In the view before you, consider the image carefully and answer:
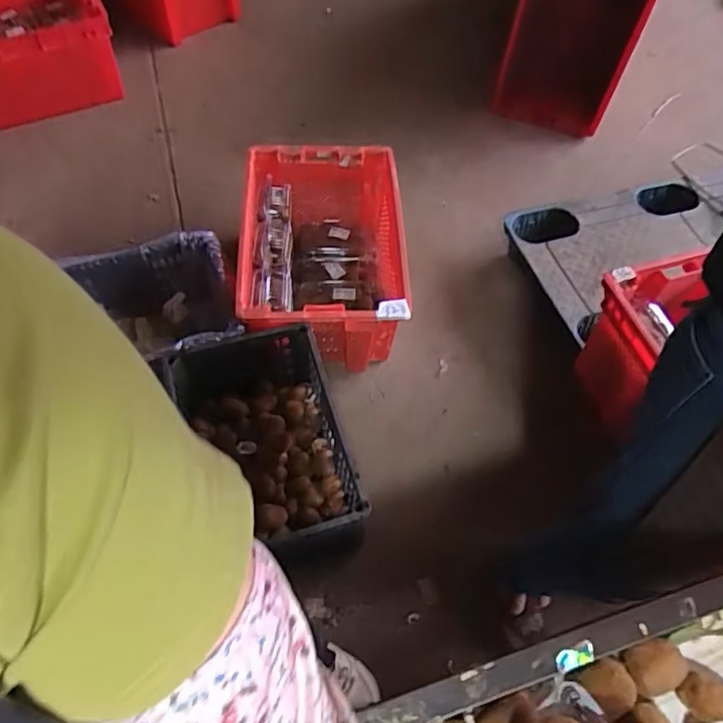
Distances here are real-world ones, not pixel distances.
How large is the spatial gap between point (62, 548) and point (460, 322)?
64.56 inches

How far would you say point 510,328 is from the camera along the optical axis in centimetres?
167.4

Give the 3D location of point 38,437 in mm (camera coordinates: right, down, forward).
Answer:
(-87, 21, 151)

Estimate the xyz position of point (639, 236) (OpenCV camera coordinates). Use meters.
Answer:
(0.874, -0.394, 1.757)

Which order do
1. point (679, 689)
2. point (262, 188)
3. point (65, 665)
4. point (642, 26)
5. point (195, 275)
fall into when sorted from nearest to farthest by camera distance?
1. point (65, 665)
2. point (679, 689)
3. point (195, 275)
4. point (262, 188)
5. point (642, 26)

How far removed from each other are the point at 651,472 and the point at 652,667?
0.967 ft

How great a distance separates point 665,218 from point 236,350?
4.744 feet

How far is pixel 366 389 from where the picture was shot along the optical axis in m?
1.610

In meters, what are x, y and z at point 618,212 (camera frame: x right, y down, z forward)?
(0.860, -0.500, 1.872)

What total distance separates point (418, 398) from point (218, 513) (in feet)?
4.588

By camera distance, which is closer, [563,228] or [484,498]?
[484,498]

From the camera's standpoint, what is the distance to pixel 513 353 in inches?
63.39

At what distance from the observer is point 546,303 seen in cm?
168.9

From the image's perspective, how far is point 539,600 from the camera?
3.818 feet

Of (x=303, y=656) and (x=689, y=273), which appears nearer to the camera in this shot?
(x=303, y=656)

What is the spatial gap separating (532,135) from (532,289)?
0.968 metres

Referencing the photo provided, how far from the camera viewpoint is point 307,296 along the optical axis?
156.7cm

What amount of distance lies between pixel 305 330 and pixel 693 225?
1385mm

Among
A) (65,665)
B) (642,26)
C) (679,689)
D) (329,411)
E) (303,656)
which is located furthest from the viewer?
(642,26)

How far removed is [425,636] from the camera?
123.9 centimetres

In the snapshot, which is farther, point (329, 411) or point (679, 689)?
point (329, 411)

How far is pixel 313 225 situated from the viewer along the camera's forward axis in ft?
6.113

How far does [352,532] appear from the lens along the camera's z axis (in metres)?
1.278
